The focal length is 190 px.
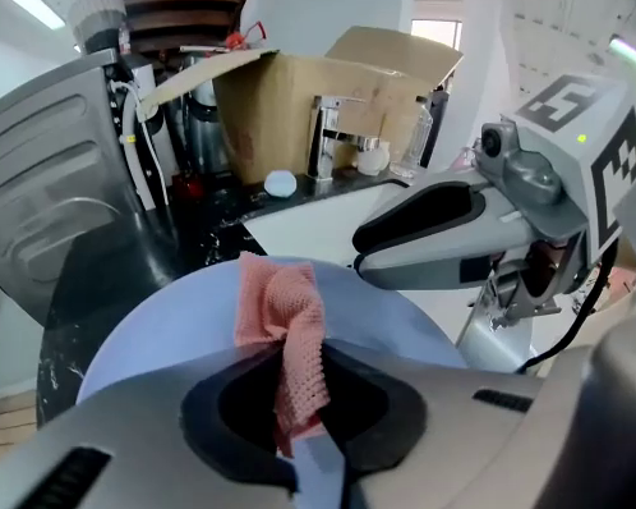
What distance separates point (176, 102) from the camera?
3.605 feet

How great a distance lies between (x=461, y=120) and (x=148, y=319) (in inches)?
76.08

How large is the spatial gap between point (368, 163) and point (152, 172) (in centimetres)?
54.9

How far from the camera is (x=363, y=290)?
16.4 centimetres

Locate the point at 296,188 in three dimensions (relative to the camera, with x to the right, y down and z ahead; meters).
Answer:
(-0.041, -0.131, 0.369)

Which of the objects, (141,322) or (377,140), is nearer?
(141,322)

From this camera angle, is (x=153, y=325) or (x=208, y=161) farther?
(x=208, y=161)

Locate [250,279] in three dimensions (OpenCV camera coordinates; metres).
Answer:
(-0.039, 0.015, 0.110)

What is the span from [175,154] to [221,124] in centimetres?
69.7

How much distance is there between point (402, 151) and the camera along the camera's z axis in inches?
20.73

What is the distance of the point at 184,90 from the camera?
18.5 cm

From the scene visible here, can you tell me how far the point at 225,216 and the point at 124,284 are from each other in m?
0.166

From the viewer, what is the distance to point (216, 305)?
14.7cm

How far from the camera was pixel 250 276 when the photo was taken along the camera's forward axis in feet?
0.361

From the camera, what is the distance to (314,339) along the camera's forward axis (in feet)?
0.286

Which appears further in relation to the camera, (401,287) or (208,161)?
(208,161)

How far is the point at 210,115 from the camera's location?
2.922 ft

